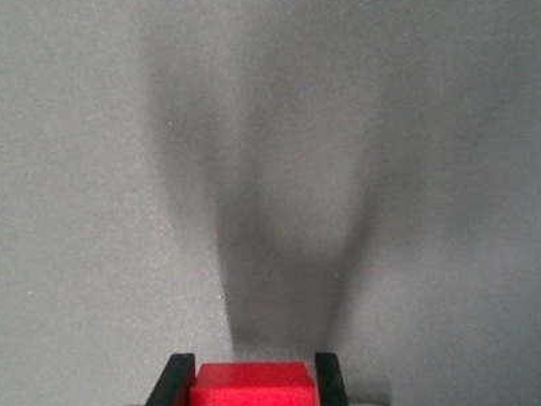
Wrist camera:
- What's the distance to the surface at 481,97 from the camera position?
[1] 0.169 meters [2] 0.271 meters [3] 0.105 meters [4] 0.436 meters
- 1
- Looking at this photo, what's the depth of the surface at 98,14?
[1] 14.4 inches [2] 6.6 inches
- 2
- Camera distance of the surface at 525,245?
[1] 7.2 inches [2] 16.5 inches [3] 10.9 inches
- 1
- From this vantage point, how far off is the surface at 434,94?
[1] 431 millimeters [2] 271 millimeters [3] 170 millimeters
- 3
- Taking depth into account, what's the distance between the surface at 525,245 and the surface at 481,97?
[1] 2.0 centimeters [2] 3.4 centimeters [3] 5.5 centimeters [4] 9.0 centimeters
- 3
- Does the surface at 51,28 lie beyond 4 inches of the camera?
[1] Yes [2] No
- 1
